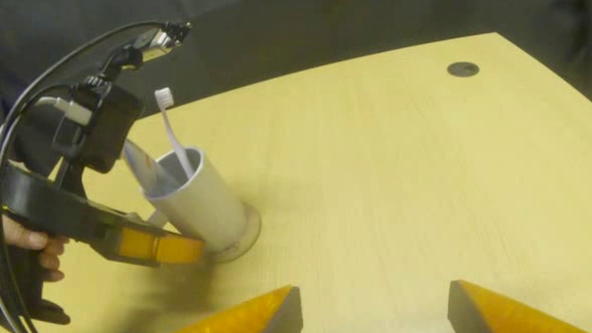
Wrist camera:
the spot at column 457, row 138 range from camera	35.1 cm.
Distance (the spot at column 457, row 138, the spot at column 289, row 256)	24.8 cm.
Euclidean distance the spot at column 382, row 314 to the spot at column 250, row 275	13.6 cm.
